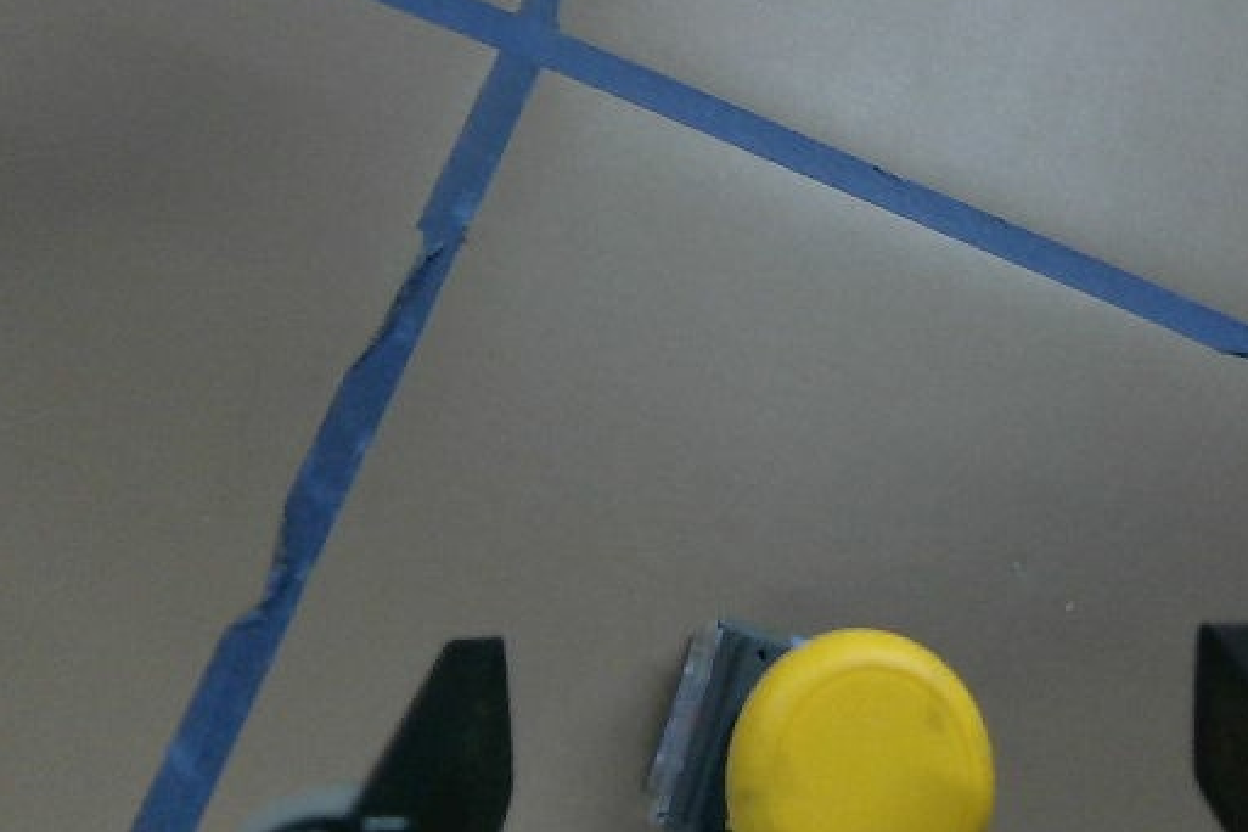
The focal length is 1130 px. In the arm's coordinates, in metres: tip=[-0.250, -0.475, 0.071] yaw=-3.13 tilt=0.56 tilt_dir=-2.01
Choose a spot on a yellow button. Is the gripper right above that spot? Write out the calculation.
Yellow button: at (859, 738)
Going straight down, the gripper lands at: (842, 657)
Gap right in the picture ≈ 0.002 m
Gap up in the picture ≈ -0.011 m
Picture right, in the arm's axes = (cos(yaw), sin(yaw)) = (cos(-3.13), sin(-3.13)) = (-1.000, -0.012)
Picture up, in the arm's axes = (-sin(yaw), cos(yaw)) = (0.012, -1.000)
Move = gap right × picture right + gap up × picture up = 0.002 × (-1.000, -0.012) + (-0.011) × (0.012, -1.000) = (-0.002, 0.011) m
Target = tip + move = (-0.250, -0.475) + (-0.002, 0.011) = (-0.252, -0.464) m
Length of the move = √((-0.002)² + 0.011²) = 0.011 m
Lined up (within 0.02 m)? 0.011 < 0.02, so yes
